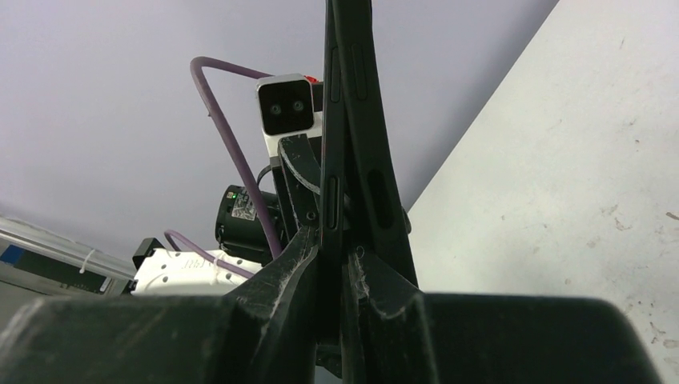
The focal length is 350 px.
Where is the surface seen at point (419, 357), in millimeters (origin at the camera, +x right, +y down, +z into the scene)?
(8, 17, 35)

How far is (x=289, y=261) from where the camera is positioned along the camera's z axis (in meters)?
0.101

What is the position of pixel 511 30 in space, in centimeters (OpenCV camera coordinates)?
(32.6, -30.2, 64.4)

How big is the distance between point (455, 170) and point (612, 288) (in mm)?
354

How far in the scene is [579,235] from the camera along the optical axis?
380 mm

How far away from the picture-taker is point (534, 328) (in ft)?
0.103

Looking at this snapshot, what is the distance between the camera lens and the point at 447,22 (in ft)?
2.067

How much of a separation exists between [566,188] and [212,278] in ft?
1.426

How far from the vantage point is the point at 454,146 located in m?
0.733

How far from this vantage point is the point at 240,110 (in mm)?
659

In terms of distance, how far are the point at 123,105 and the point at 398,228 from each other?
0.683 metres

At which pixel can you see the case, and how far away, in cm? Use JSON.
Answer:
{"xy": [373, 192], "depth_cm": 11.9}

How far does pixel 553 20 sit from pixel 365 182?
25.90 inches

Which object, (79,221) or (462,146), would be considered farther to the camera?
(79,221)

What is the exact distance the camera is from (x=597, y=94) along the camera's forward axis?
0.441 m

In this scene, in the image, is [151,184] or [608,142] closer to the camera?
[608,142]

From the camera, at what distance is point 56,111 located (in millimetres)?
629

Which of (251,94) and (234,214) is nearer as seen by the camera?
(234,214)
